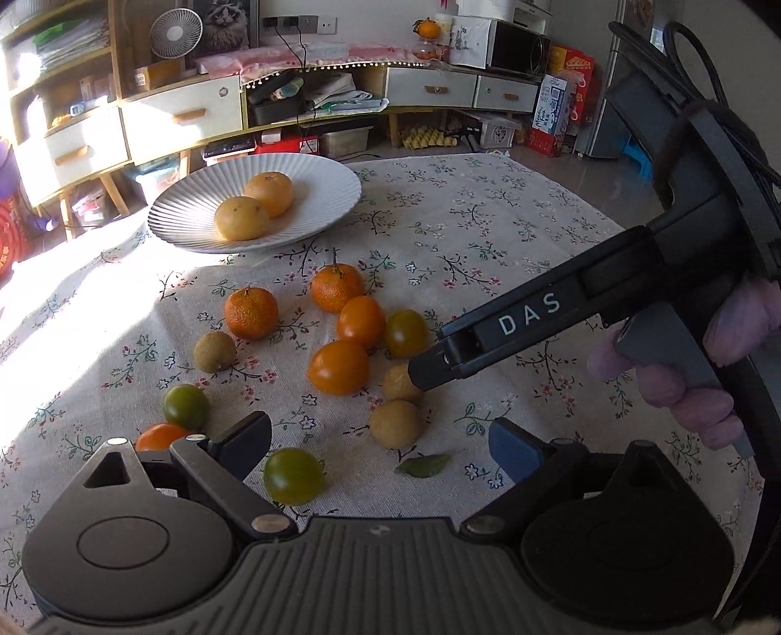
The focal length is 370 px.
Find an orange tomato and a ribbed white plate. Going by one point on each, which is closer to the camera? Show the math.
Orange tomato: at (361, 318), depth ≈ 22.7 cm
Ribbed white plate: at (326, 186), depth ≈ 35.0 cm
Comparison: 22.7 < 35.0
Answer: orange tomato
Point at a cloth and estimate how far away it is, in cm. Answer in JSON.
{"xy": [104, 318], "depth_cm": 23.3}
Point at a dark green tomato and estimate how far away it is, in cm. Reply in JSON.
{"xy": [294, 479], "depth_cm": 15.4}
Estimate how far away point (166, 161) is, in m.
0.94
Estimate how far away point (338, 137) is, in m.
1.21
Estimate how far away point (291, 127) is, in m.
1.11
